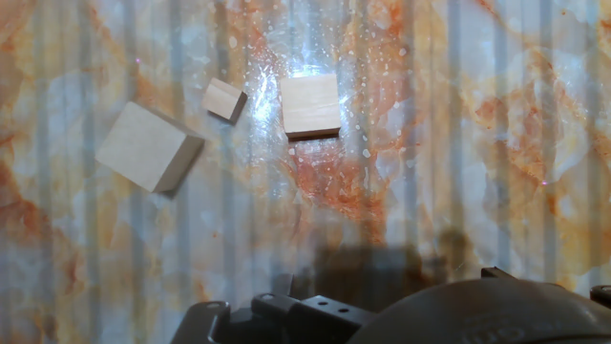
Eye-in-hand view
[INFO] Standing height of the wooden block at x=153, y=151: 6.2 cm.
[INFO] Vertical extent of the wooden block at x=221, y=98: 3.0 cm.
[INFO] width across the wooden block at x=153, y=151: 7.5 cm.
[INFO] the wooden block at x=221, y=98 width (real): 3.4 cm.
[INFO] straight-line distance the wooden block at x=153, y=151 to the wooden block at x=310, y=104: 14.1 cm.
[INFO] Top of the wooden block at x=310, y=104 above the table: 4.8 cm.
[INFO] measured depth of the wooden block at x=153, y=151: 36.7 cm.
